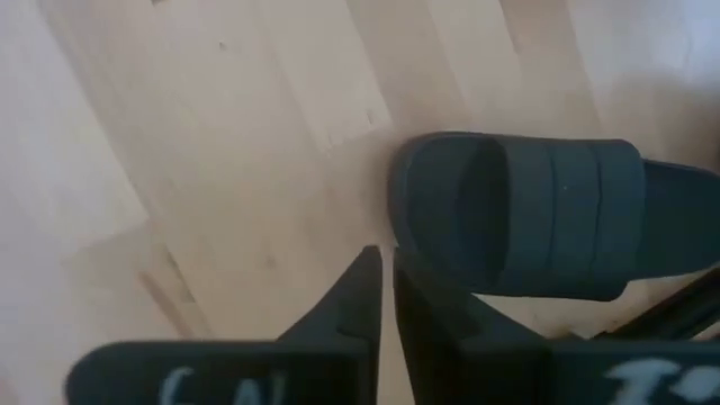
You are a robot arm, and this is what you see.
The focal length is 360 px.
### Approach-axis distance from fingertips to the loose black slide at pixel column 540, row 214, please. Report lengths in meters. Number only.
0.069

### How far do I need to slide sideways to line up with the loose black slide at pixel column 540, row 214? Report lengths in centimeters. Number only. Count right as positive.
7.9

